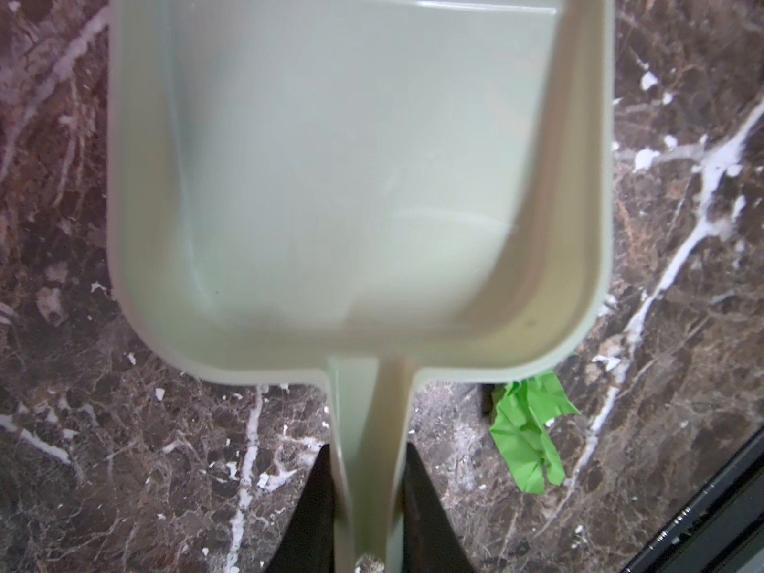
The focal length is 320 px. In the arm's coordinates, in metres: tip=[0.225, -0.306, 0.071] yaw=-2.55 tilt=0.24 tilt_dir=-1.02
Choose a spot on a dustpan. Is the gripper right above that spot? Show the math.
Dustpan: pixel (439, 160)
Spot straight below the gripper: (365, 463)
Gap right in the image ~ 0.022 m
Gap up in the image ~ 0.081 m
Image right, in the arm's axes = (cos(yaw), sin(yaw)) = (cos(-2.55), sin(-2.55)) = (-0.830, -0.558)
Image up, in the arm's axes = (-sin(yaw), cos(yaw)) = (0.558, -0.830)
Move = gap right * image right + gap up * image up = 0.022 * (-0.830, -0.558) + 0.081 * (0.558, -0.830) = (0.027, -0.080) m
New position = tip + move = (0.225, -0.306) + (0.027, -0.080) = (0.252, -0.386) m
Distance to move = sqrt(0.027**2 + (-0.080)**2) = 0.084 m
Lined up (within 0.02 m)? 0.084 >= 0.02, so no
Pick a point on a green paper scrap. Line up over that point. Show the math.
Green paper scrap: pixel (531, 402)
Spot straight below the gripper: (365, 463)
Gap right in the image ~ 0.076 m
Gap up in the image ~ -0.012 m, ignoring height (the point only appears above the landing spot because of the viewpoint)
Image right, in the arm's axes = (cos(yaw), sin(yaw)) = (cos(-2.55), sin(-2.55)) = (-0.830, -0.558)
Image up, in the arm's axes = (-sin(yaw), cos(yaw)) = (0.558, -0.830)
Move = gap right * image right + gap up * image up = 0.076 * (-0.830, -0.558) + (-0.012) * (0.558, -0.830) = (-0.070, -0.032) m
New position = tip + move = (0.225, -0.306) + (-0.070, -0.032) = (0.155, -0.338) m
Distance to move = sqrt((-0.070)**2 + (-0.032)**2) = 0.077 m
Lined up before the move (within 0.02 m)? 0.077 >= 0.02, so no
